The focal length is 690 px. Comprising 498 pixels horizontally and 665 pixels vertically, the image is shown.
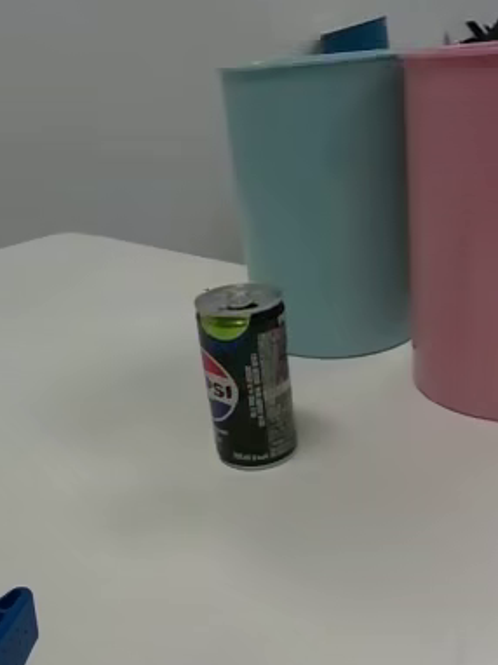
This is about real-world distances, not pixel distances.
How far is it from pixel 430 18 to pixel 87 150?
1.443 meters

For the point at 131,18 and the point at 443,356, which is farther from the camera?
the point at 131,18

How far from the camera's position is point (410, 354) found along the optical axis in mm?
554

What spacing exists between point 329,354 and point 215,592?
0.276 metres

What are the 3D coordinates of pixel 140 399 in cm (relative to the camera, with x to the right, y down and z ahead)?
(-8.3, 5.2, 52.8)

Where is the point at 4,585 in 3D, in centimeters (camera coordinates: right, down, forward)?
(-12.5, 13.0, 34.3)

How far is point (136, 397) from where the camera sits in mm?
532

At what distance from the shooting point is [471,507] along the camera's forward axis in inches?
14.08

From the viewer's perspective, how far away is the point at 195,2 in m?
1.795

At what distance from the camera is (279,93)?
490mm

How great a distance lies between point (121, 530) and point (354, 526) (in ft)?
0.424

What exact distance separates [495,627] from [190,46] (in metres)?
1.762

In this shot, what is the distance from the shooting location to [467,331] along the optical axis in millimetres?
430

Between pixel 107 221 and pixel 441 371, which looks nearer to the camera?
pixel 441 371

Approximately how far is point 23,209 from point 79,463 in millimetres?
1252

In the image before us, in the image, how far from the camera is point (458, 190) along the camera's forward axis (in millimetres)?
403

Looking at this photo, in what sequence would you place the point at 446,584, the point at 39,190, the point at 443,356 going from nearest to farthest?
the point at 446,584, the point at 443,356, the point at 39,190

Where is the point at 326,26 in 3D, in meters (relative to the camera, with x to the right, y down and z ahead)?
(0.233, -0.903, 2.122)

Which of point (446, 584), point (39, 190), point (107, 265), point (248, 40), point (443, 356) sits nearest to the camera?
point (446, 584)

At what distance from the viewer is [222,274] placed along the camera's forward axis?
0.818 meters

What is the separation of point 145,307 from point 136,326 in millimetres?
59

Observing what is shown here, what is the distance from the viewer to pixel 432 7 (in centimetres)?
245.5

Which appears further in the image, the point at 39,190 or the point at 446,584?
the point at 39,190
